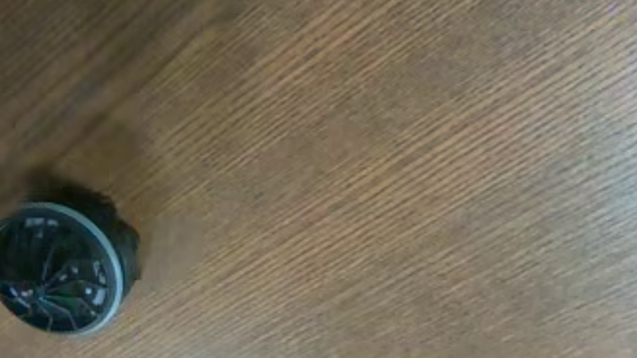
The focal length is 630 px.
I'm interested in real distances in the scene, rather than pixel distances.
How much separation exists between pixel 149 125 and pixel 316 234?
7.2 centimetres

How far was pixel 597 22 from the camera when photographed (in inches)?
7.74

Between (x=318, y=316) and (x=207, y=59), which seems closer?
(x=207, y=59)

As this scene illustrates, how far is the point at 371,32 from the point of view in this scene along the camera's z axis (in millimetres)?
208

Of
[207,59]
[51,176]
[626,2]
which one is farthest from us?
[51,176]

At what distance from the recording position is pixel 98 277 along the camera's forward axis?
223mm

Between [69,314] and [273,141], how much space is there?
0.320ft

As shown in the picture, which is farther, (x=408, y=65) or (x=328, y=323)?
(x=328, y=323)

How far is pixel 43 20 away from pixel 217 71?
65mm

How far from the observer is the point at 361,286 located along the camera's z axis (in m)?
0.234

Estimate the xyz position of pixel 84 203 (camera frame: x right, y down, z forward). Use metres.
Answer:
(-0.089, 0.009, 0.242)

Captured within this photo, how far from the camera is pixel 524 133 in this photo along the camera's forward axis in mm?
209

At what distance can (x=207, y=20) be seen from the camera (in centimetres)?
21.5

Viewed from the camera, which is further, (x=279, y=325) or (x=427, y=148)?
(x=279, y=325)

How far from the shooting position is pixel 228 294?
0.799 feet

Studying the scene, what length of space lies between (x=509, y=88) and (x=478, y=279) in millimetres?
69

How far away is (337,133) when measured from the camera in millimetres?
219

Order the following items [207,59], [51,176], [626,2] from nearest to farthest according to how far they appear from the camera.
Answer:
[626,2], [207,59], [51,176]

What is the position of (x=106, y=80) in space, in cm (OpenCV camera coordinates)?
(-7.6, -3.5, 22.6)

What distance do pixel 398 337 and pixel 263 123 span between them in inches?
3.74

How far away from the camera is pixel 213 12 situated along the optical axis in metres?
0.214

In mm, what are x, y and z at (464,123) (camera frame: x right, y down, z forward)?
(49, -18, 212)

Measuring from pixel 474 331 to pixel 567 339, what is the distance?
0.034m
